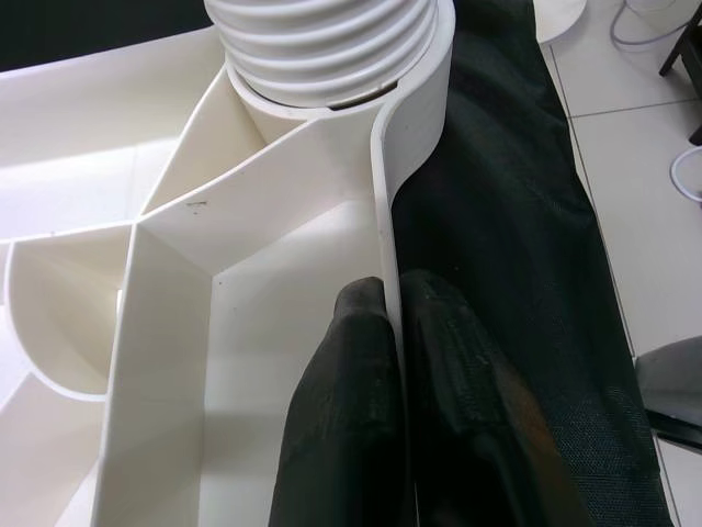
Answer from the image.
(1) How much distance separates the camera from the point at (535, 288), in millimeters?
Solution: 125
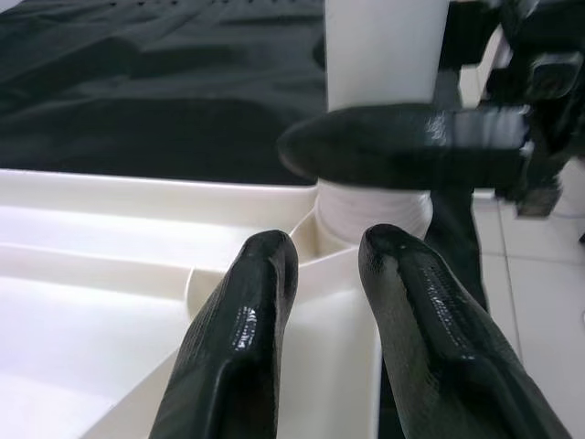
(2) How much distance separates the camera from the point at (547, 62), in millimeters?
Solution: 103
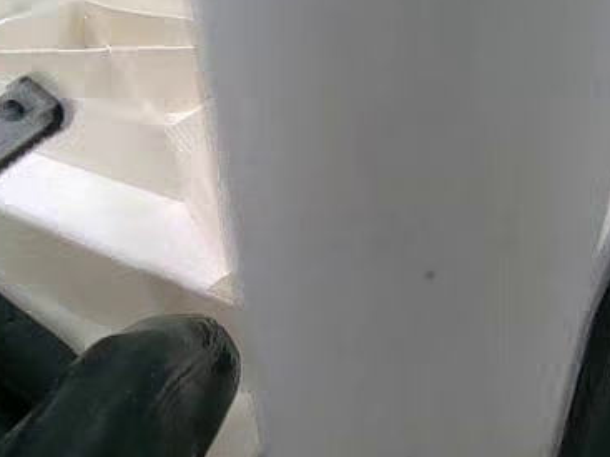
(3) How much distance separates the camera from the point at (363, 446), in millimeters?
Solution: 61
